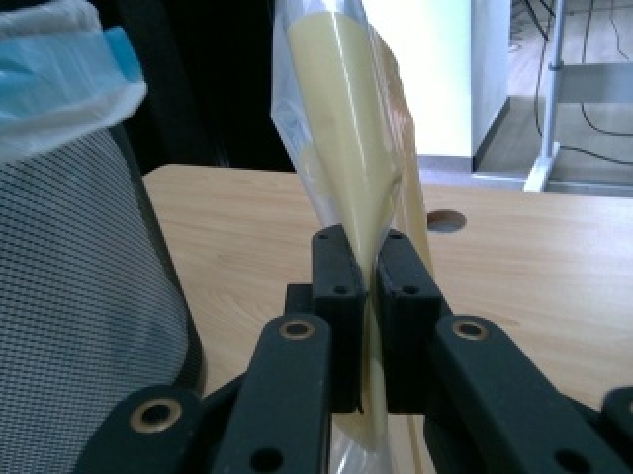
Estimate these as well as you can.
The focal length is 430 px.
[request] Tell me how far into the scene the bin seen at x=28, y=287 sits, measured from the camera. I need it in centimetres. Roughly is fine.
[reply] It's roughly 21cm from the lens.
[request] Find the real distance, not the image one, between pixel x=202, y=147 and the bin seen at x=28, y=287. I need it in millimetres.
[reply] My estimate is 1575mm.
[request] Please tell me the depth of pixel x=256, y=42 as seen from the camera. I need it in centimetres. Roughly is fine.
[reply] About 146cm from the camera.
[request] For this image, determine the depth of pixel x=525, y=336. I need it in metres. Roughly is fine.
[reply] About 0.32m.
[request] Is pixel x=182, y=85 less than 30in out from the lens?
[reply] No
